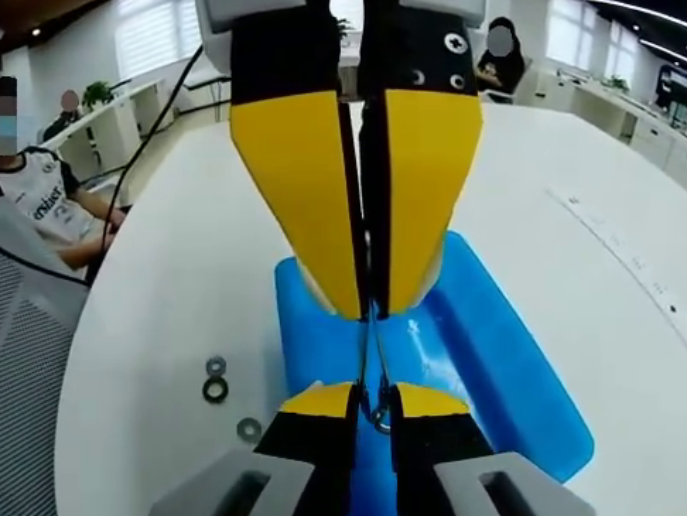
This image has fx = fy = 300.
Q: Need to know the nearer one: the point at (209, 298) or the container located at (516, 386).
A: The container located at (516, 386).
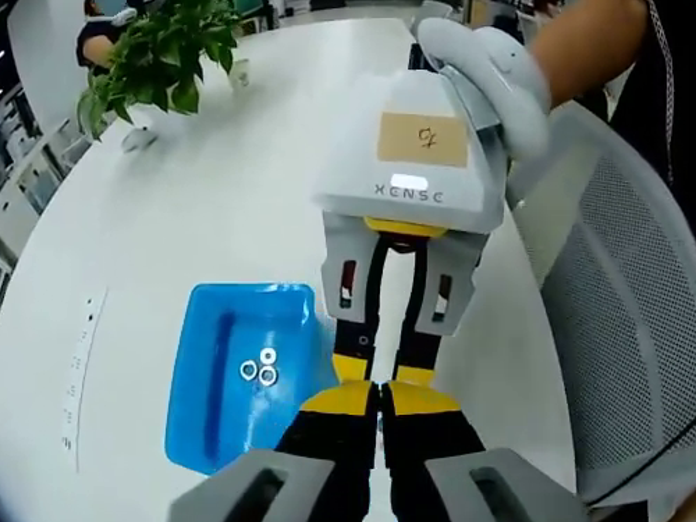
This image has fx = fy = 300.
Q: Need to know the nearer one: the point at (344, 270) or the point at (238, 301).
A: The point at (344, 270).
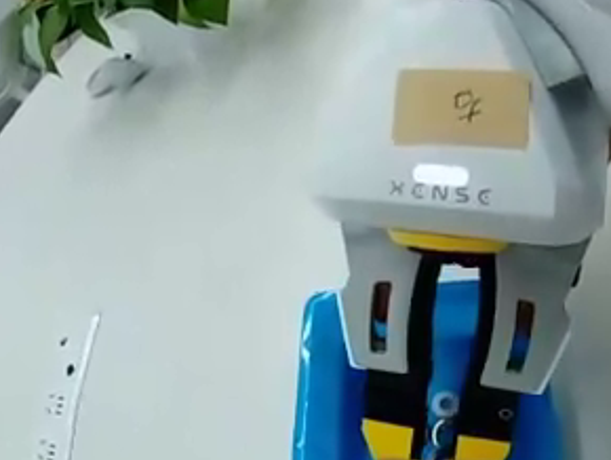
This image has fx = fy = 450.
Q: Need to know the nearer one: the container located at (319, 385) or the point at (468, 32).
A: The point at (468, 32).
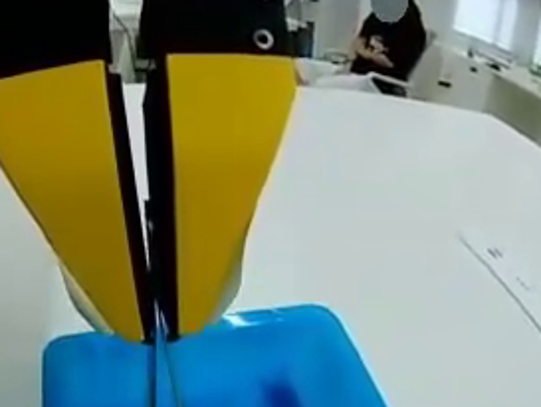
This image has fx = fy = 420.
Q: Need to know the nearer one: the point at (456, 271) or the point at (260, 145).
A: The point at (260, 145).
